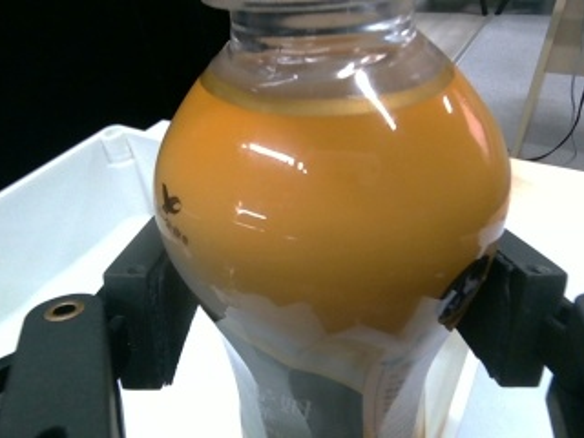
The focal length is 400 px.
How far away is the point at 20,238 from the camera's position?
0.277m

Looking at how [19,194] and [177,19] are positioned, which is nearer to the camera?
[19,194]

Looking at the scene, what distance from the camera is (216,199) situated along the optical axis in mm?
60

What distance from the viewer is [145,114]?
1.274 meters

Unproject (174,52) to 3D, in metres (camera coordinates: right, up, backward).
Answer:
(-0.369, 0.524, -1.243)

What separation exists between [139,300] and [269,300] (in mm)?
26

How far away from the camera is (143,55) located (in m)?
1.221

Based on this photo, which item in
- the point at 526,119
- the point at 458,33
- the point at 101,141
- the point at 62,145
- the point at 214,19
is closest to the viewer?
the point at 101,141

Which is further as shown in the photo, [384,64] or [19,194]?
[19,194]

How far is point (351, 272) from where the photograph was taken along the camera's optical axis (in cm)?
5.8

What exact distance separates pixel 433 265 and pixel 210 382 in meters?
0.202

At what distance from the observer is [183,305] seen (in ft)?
0.291

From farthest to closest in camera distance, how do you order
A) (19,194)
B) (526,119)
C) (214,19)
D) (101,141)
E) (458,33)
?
(458,33)
(526,119)
(214,19)
(101,141)
(19,194)

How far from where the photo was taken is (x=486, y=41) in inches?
90.99

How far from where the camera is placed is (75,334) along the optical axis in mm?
60

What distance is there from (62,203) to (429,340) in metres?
0.297

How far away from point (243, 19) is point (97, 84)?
4.094 ft

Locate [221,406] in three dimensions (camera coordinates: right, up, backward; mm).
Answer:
(-39, -103, -218)

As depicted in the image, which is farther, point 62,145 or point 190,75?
point 190,75

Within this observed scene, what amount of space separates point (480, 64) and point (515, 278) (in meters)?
2.378

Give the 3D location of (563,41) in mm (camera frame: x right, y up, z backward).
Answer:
(799, 524, -1152)

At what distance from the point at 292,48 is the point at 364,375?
0.192ft

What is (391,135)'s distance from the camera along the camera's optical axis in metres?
0.058
